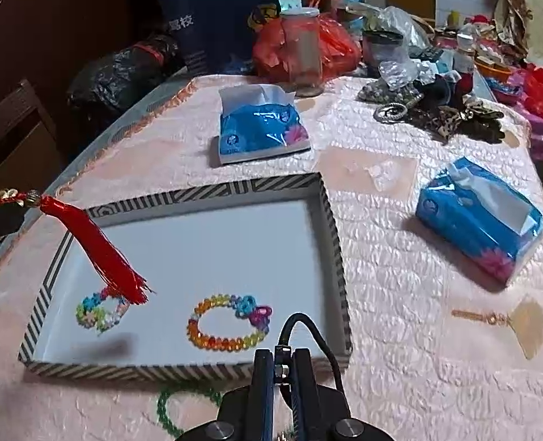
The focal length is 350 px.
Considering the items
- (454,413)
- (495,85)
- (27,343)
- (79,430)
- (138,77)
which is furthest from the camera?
(495,85)

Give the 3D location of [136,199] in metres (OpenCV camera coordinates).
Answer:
(-0.173, -0.030, 0.425)

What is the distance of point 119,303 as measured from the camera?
34.7 cm

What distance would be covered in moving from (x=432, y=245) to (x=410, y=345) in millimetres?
124

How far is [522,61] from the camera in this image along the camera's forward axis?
6.052 feet

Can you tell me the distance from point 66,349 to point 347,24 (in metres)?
0.974

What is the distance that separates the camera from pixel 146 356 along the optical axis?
0.977 ft

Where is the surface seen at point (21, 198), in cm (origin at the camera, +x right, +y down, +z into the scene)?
(-15.8, -2.0, 18.1)

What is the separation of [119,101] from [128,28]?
621mm

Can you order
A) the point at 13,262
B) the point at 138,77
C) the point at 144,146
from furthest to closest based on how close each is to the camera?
the point at 138,77
the point at 144,146
the point at 13,262

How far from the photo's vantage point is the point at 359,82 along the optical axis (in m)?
0.680

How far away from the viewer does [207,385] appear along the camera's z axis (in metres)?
0.272

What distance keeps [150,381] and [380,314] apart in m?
0.221

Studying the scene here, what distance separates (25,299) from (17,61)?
90.1 centimetres

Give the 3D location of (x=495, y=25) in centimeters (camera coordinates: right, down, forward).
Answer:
(162.4, -153.0, 190.8)

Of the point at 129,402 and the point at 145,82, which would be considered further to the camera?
the point at 145,82

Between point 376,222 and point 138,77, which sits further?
point 138,77

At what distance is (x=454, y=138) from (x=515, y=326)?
343mm

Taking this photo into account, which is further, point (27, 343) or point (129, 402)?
point (27, 343)

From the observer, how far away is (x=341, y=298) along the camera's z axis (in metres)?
0.291

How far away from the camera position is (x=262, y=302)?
325mm

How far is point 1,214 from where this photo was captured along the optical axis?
0.155 meters

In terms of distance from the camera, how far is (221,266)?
366 millimetres
